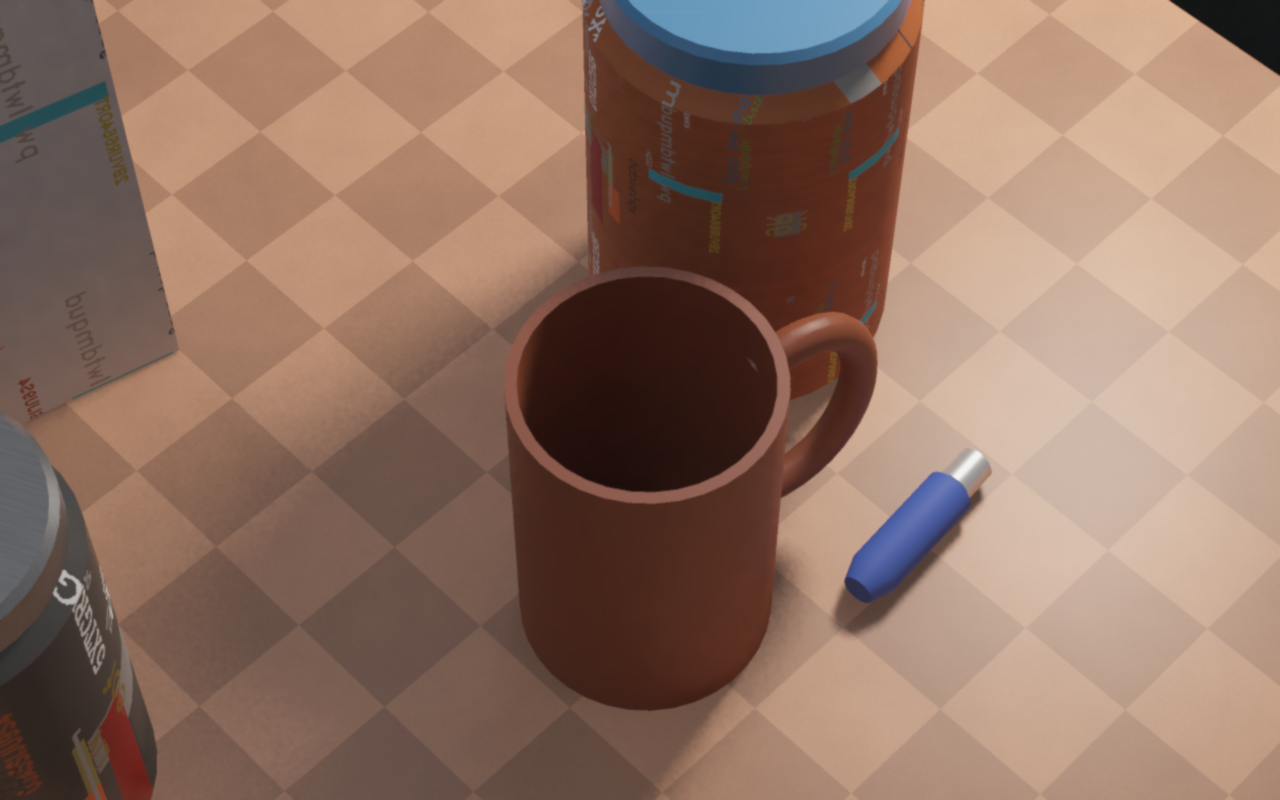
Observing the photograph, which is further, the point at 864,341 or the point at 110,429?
the point at 110,429

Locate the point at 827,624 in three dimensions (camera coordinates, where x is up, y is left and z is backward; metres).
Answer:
(-0.061, -0.051, -0.723)

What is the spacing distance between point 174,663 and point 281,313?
11.7cm

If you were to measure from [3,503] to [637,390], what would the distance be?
0.180m

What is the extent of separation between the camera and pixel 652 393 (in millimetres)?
700

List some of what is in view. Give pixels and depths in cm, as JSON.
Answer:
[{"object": "plug", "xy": [916, 527], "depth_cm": 72.3}]

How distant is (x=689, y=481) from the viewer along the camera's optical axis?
73.2 cm

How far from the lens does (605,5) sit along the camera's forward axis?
65.8 cm

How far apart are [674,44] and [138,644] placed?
22.2 cm

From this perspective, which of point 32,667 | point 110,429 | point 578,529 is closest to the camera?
point 32,667

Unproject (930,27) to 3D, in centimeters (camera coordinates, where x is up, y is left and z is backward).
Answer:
(11.7, -9.2, -84.2)

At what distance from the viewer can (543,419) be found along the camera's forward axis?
2.244 ft

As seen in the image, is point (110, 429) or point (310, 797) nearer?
point (310, 797)

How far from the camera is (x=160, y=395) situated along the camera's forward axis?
2.505 ft

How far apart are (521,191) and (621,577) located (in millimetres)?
190

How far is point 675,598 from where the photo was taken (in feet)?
2.163

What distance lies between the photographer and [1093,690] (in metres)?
0.712

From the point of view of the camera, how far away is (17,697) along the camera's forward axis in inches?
23.35
